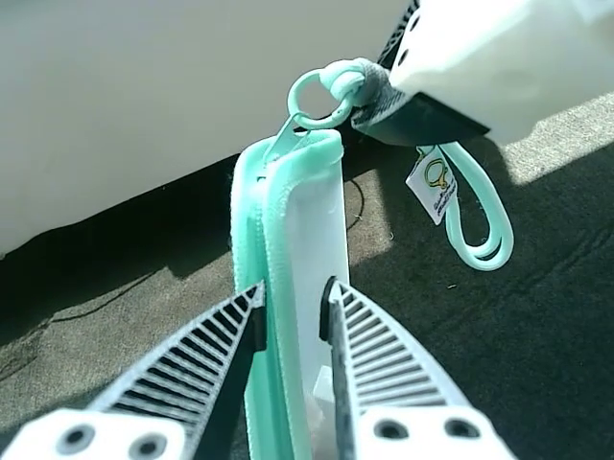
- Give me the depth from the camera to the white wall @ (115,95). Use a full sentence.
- Measured from the camera, the white wall @ (115,95) is 361 millimeters away.
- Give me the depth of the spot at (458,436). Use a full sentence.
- Measured from the camera, the spot at (458,436) is 75 millimeters away.
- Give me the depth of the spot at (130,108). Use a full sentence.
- Measured from the camera, the spot at (130,108) is 374 millimeters away.
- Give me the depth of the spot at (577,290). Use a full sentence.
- Measured from the camera, the spot at (577,290) is 335 millimeters away.
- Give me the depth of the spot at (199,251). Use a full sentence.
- Measured from the camera, the spot at (199,251) is 463 millimeters away.
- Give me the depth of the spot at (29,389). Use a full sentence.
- Measured from the camera, the spot at (29,389) is 400 millimeters away.
